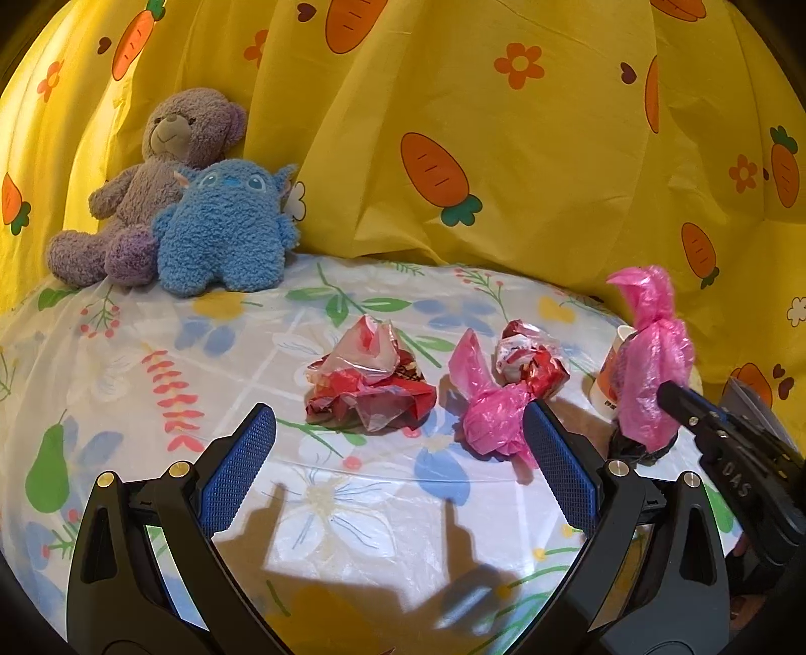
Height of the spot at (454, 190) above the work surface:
12.5 cm
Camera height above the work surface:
17.8 cm
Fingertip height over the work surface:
7.9 cm
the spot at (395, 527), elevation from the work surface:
0.0 cm
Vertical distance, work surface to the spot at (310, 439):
0.0 cm
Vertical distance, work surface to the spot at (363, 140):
17.8 cm
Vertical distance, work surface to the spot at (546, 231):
10.9 cm
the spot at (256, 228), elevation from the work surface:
6.7 cm
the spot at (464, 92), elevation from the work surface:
28.0 cm
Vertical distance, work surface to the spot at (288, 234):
5.2 cm
